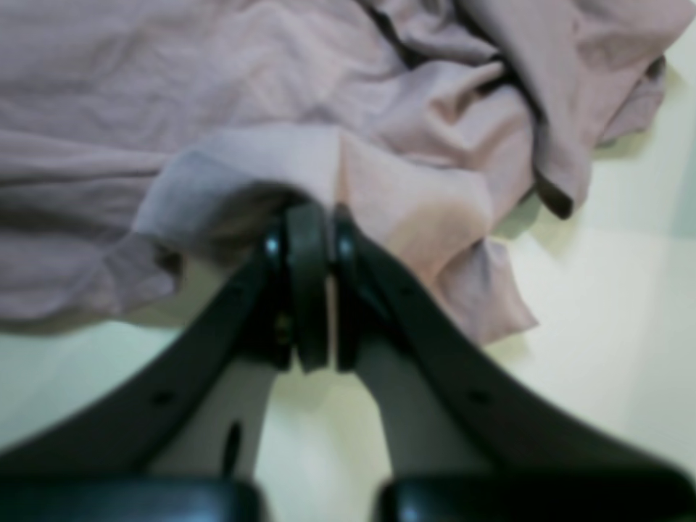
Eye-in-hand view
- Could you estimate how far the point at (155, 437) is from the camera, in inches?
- Roughly 1.9 in from the viewpoint.
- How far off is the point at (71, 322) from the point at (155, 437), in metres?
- About 0.162 m apart.
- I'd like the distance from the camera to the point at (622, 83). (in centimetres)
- The point at (622, 83) sits about 22.8 cm away.
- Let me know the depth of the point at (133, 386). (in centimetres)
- I'd say 5.8 cm.
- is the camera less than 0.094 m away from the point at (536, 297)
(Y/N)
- N
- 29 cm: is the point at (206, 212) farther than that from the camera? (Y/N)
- N
